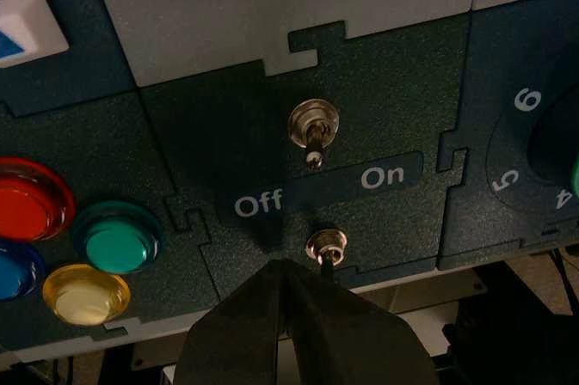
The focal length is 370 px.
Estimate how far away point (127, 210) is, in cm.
13.0
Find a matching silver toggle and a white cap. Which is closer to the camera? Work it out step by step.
Matching silver toggle: pixel (314, 125), depth ≈ 11.7 cm
White cap: pixel (15, 33), depth ≈ 8.7 cm
Depths: 8.7 < 11.7
Closer to the camera: white cap
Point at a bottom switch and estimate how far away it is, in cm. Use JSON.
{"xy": [327, 246], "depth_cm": 14.7}
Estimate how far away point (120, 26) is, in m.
0.10
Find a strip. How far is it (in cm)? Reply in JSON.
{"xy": [320, 188], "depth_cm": 13.8}
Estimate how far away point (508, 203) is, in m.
0.15
